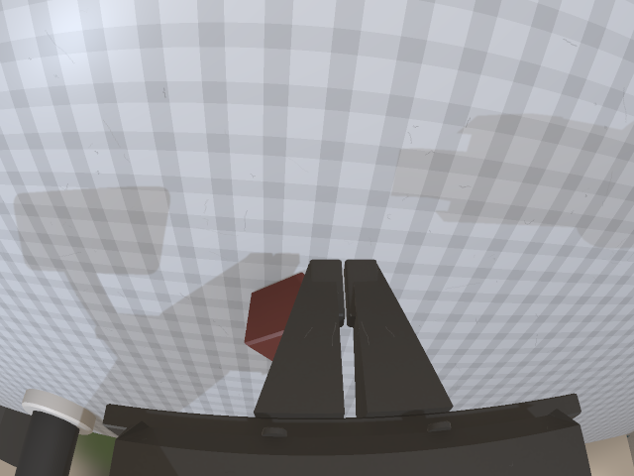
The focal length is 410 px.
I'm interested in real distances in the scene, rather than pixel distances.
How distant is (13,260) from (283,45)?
0.187 m

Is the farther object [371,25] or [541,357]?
[541,357]

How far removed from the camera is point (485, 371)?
254 millimetres

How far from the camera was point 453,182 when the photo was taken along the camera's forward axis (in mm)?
140

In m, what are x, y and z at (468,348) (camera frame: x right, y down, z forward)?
(0.092, 0.067, 0.229)

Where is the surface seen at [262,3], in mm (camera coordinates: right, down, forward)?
(-14, -63, 96)

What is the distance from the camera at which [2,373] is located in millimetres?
326

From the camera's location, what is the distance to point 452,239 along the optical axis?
0.528ft

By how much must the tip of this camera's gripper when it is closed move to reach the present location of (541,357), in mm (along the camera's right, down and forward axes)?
(147, 73, 120)

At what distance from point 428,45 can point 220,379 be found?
9.71 inches

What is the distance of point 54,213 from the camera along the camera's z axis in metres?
0.155

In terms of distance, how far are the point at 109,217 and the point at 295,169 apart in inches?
3.29

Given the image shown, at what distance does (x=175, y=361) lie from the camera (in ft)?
0.826

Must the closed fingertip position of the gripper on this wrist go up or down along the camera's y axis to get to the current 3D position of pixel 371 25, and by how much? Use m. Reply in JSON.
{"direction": "up", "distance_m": 0.067}

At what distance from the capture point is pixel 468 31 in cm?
10.0

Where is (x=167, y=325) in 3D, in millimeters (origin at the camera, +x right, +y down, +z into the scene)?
(-85, 50, 218)

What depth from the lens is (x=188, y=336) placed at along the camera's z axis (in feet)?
0.739

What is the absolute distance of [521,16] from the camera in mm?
94

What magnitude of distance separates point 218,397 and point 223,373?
1.96 inches

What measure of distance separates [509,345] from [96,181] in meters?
0.240

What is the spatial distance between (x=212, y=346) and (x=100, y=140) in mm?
146
